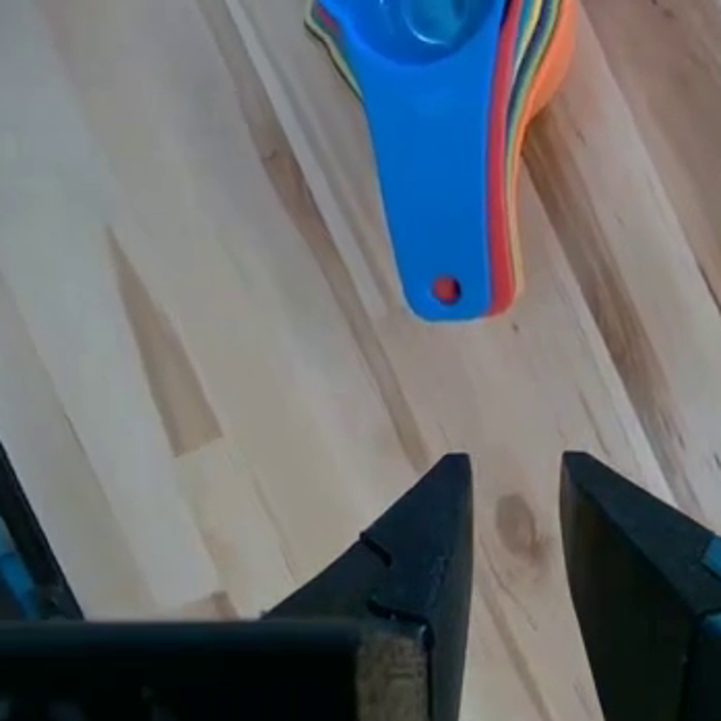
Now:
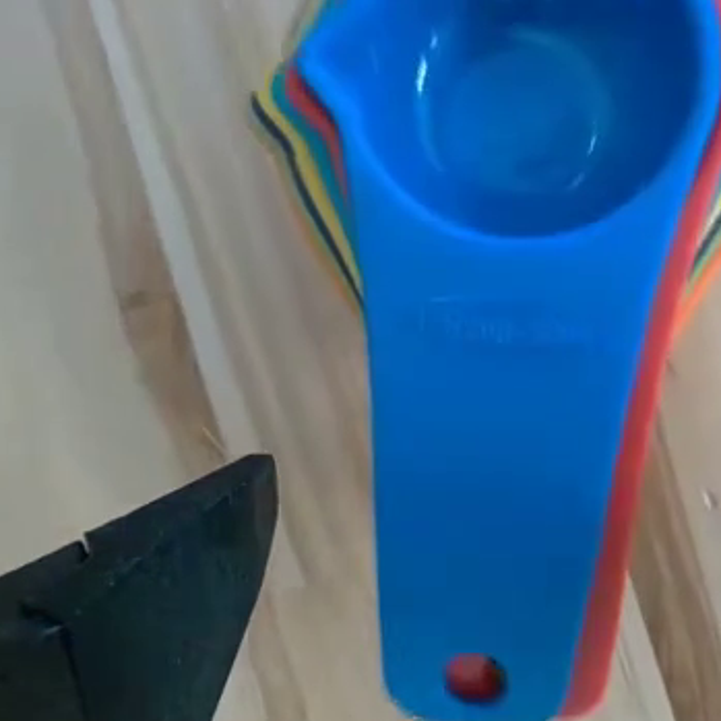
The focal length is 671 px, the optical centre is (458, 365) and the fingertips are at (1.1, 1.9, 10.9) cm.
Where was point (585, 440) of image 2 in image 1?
[470, 155]
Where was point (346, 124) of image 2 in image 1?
[345, 26]
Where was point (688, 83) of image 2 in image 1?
out of view
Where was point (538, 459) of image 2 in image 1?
[451, 169]
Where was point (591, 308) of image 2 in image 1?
[462, 91]
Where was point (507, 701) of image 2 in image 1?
[462, 299]
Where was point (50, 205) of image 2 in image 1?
[215, 109]
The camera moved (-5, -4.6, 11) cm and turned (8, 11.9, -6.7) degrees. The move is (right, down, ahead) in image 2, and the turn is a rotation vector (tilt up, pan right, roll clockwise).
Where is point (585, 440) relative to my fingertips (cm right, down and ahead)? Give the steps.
Match in image 1: (470, 155)
Lens distortion: small
With the camera's turn undone = (470, 155) rotated by (-8, -11.9, 6.7) degrees = (350, 247)
Disparity in x = 350 - 585 = -235 px
Pixels from centre = 350 - 458 = -108 px
Depth = (focal length * move right - pixels from centre * move ahead) / disparity = (671 * (-5) - (-108) * 11) / (-235) = (-3355 - (-1188)) / (-235) = -2167 / (-235) = 9.2 cm
Right of the camera = (x - centre x) * depth / focal length = (585 - 458) * 9.2 / 671 = 1.7 cm
Down from the camera = (y - centre y) * depth / focal length = (440 - 365) * 9.2 / 671 = 1.0 cm
Offset = (right, down, depth) - fingertips = (1.7, 1.0, 9.2) - (1.1, 1.9, 10.9) = (0.6, -0.9, -1.7) cm
If I closed now, would that point be between the fingertips? maybe
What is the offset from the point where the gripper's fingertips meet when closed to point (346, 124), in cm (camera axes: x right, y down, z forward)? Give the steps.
Match in image 1: (345, 26)
Lens distortion: small
With the camera's turn undone = (345, 26) rotated by (-8, -11.9, 6.7) degrees = (242, 104)
Disparity in x = 242 - 346 = -104 px
Pixels from centre = 242 - 458 = -216 px
Depth = (focal length * move right - pixels from centre * move ahead) / disparity = (671 * (-5) - (-216) * 11) / (-104) = (-3355 - (-2376)) / (-104) = -979 / (-104) = 9.4 cm
Right of the camera = (x - centre x) * depth / focal length = (346 - 458) * 9.4 / 671 = -1.6 cm
Down from the camera = (y - centre y) * depth / focal length = (124 - 365) * 9.4 / 671 = -3.4 cm
Offset = (right, down, depth) - fingertips = (-1.6, -3.4, 9.4) - (1.1, 1.9, 10.9) = (-2.7, -5.3, -1.5) cm
If I closed now, would that point be between the fingertips? no
